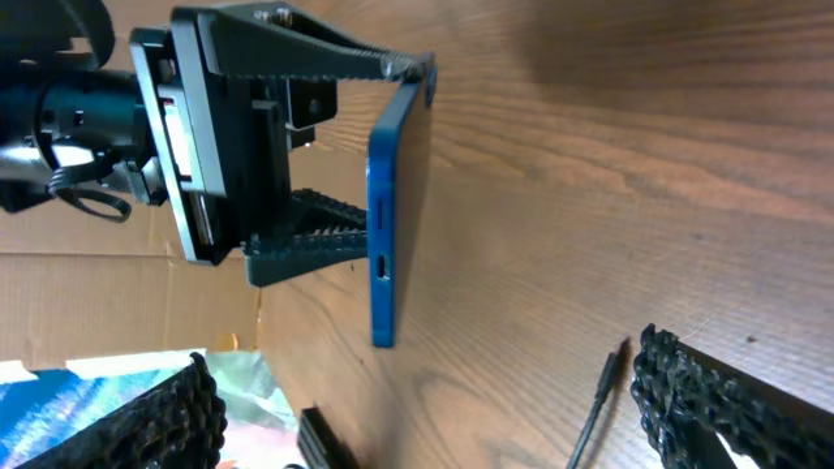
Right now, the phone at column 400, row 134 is 3 in from the gripper tips.
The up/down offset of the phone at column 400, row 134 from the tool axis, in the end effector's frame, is 2 in up.
